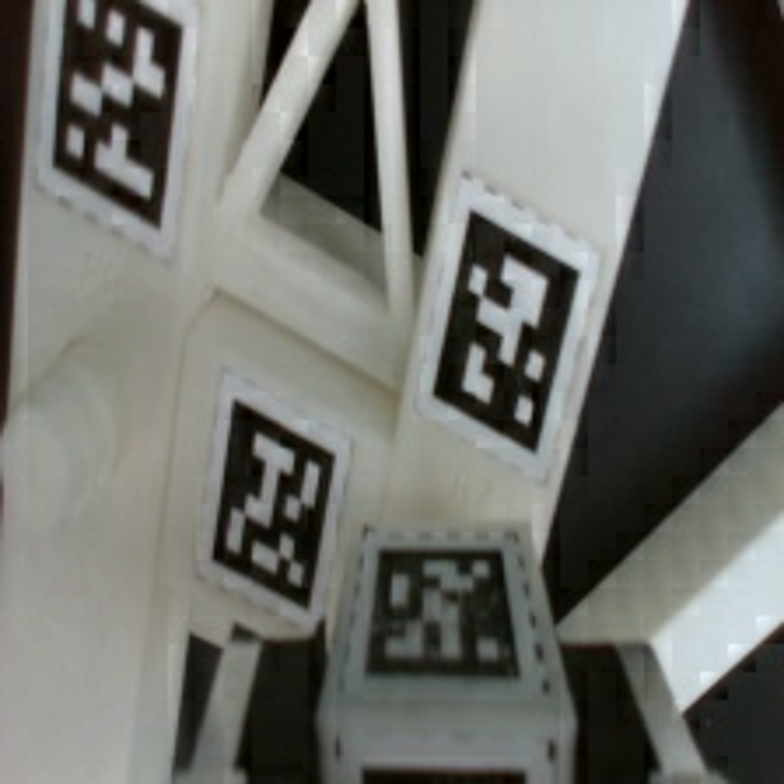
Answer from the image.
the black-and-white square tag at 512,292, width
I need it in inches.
1.0 in
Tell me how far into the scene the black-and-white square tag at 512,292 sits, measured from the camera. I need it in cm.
10.2 cm
